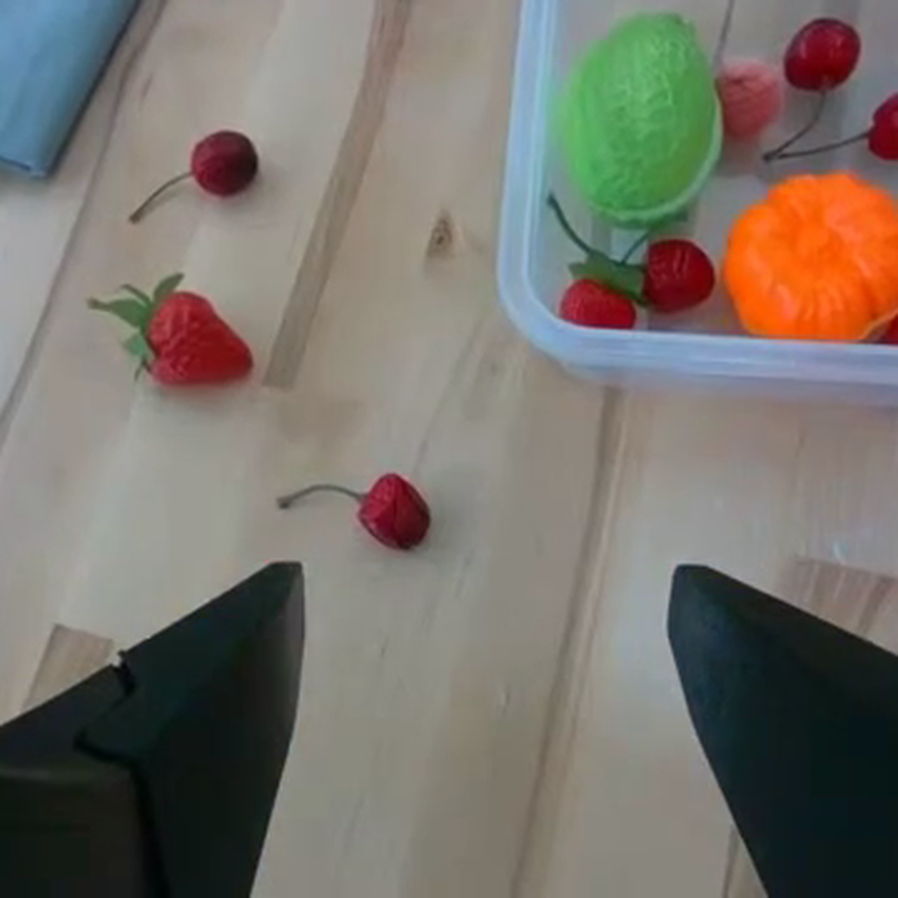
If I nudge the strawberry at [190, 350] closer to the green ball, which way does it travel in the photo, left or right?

Right

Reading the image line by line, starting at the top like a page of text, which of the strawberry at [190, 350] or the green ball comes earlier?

The green ball

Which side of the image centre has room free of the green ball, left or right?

Left

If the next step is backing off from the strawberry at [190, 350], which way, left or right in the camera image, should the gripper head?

Right

